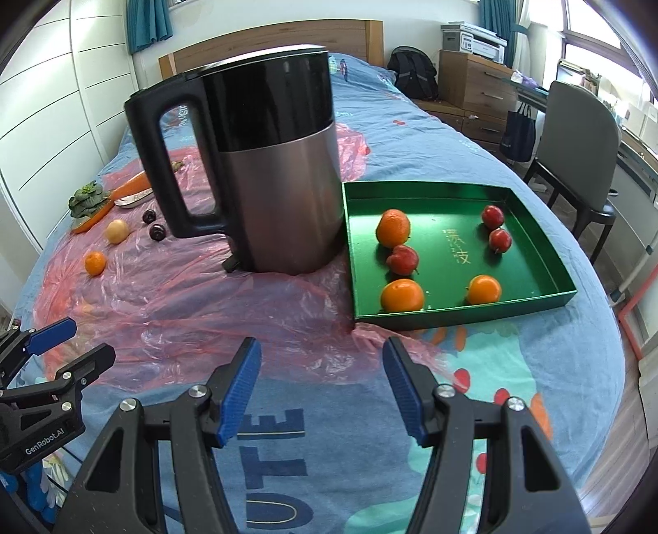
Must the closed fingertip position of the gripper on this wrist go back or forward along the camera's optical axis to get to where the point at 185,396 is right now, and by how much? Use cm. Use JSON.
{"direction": "back", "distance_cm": 6.0}

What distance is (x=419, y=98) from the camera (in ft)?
4.184

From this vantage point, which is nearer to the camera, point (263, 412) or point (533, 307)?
point (263, 412)

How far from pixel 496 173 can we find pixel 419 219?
30.9 centimetres

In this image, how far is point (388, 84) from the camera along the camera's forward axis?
3.483 ft

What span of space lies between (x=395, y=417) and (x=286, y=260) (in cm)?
19.1

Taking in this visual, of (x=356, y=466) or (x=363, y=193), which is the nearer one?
(x=356, y=466)

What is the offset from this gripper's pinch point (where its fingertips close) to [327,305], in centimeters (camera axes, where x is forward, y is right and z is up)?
(11.4, 0.5, 0.8)

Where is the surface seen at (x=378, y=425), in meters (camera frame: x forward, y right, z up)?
(0.172, 0.045, -0.119)

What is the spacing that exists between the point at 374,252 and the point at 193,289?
221mm

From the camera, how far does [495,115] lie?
1176 millimetres

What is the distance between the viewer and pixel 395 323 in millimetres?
219

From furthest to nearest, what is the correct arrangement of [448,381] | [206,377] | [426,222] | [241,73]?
[426,222], [206,377], [448,381], [241,73]

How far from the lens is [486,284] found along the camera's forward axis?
0.713 ft

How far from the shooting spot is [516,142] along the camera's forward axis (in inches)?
42.22

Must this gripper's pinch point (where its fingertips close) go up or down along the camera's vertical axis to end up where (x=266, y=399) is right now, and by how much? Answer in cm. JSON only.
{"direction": "down", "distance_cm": 6.9}

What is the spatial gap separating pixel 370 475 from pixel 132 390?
0.250 metres

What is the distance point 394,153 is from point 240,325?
1.487ft

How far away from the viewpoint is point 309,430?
17.8 centimetres

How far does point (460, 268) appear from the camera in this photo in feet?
0.891

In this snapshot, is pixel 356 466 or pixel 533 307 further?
pixel 533 307

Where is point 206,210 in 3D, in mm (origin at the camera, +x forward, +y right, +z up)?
(369, -186, 106)

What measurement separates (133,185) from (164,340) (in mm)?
448

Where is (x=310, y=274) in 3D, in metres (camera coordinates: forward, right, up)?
(0.285, -0.012, 0.002)

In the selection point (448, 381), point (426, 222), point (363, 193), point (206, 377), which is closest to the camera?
point (448, 381)

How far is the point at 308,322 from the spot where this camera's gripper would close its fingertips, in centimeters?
10.8

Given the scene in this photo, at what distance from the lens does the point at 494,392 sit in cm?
17.4
